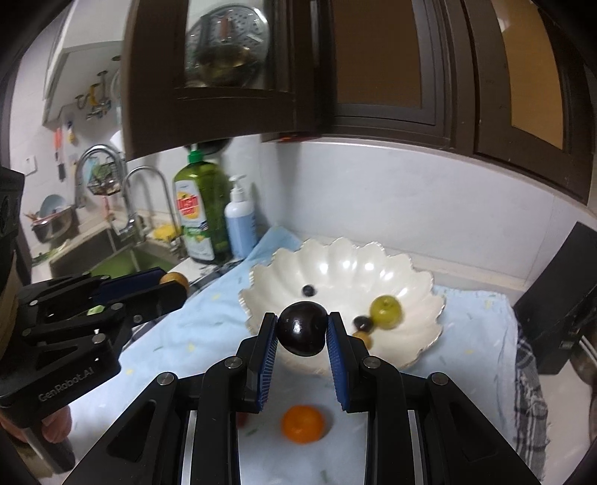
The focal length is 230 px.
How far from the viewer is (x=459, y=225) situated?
0.332 metres

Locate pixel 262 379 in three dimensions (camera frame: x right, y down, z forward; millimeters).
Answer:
(-14, 44, 74)

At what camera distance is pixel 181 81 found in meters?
0.179

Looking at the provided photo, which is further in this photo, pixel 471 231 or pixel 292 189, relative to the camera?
pixel 292 189

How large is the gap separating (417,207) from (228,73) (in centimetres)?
41.5

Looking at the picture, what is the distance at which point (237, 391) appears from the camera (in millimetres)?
68

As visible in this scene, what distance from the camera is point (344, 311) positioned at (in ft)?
1.153

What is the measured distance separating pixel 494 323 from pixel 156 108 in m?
0.561

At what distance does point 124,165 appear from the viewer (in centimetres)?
53.6

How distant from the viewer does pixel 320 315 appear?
0.112 m

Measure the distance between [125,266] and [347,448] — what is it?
0.833 meters

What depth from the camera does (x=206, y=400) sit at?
5.7 cm

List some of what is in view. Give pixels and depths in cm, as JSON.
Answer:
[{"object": "dark plum", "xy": [301, 328], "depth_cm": 10.5}, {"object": "bowl", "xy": [336, 257], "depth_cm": 42.1}]

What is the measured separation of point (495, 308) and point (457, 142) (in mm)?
306

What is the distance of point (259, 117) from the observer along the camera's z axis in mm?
289

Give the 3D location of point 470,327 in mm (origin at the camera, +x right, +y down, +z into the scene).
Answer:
(273, 115, 287)

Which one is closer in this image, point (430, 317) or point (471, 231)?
point (430, 317)

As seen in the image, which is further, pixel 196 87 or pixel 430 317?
pixel 430 317
